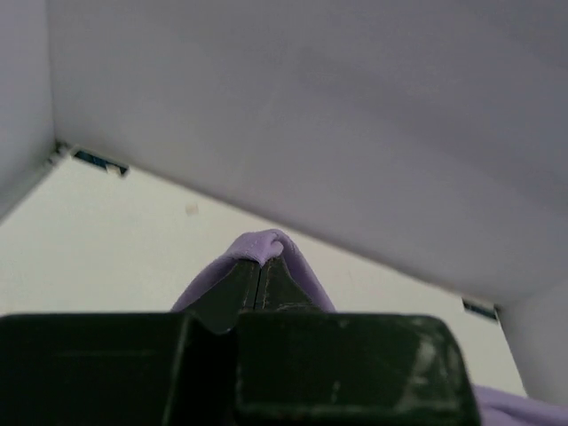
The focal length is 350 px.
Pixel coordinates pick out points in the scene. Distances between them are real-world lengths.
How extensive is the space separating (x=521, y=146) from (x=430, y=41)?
0.874 ft

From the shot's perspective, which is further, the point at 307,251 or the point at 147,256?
the point at 307,251

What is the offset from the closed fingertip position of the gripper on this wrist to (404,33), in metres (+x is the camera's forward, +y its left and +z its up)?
(0.363, -0.194, 0.288)

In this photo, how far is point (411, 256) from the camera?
83.8 cm

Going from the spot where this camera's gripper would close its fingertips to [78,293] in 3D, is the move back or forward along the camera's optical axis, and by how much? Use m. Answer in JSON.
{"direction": "forward", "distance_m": 0.378}

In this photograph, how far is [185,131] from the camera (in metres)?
0.670

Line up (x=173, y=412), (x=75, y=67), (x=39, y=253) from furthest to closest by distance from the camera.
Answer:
(x=75, y=67) → (x=39, y=253) → (x=173, y=412)

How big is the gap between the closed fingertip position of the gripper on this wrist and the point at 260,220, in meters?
0.641

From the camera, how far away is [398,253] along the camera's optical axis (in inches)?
32.99

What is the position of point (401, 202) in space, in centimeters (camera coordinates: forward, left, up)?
(73.2, -26.2, 2.9)

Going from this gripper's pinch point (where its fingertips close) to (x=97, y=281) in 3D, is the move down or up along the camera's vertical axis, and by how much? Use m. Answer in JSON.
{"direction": "down", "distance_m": 0.088}

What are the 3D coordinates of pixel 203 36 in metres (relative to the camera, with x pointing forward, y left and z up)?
(0.546, 0.116, 0.283)

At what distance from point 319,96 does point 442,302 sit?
1.969 feet

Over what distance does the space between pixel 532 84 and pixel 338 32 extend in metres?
0.319

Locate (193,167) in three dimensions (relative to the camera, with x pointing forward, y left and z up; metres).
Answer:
(0.726, 0.174, 0.102)

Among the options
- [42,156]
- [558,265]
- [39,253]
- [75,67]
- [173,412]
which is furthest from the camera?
[558,265]

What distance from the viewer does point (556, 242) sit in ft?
2.499

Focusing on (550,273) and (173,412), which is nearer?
(173,412)

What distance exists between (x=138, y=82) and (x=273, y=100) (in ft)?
0.793

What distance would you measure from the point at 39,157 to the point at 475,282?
40.45 inches

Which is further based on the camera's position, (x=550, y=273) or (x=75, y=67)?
(x=550, y=273)

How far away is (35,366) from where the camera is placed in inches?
1.25

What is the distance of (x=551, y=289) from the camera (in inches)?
33.54

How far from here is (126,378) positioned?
0.031 meters

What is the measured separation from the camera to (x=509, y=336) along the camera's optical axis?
2.951ft

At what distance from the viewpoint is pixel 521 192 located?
68.0cm

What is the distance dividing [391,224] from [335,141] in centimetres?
25.2
